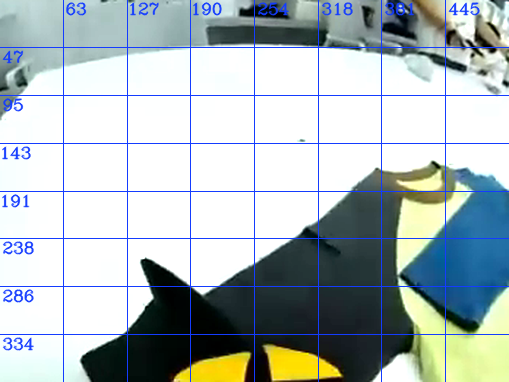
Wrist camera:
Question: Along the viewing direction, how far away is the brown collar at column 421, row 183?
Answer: I'd estimate 348 mm.

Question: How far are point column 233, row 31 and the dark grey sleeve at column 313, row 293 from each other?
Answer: ~2278 mm

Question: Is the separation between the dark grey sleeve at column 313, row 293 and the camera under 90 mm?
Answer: Nope.

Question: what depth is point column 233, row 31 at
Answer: It's about 2100 mm away.

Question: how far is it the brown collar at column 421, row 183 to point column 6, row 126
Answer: Somewhere around 666 mm.

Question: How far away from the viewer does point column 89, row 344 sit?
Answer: 171 mm.

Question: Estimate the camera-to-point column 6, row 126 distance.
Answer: Roughly 420 mm.

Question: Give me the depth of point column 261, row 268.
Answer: Depth: 233 mm.

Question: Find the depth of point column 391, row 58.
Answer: I'd say 1051 mm.

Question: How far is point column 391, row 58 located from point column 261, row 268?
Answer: Around 1135 mm, point to point.

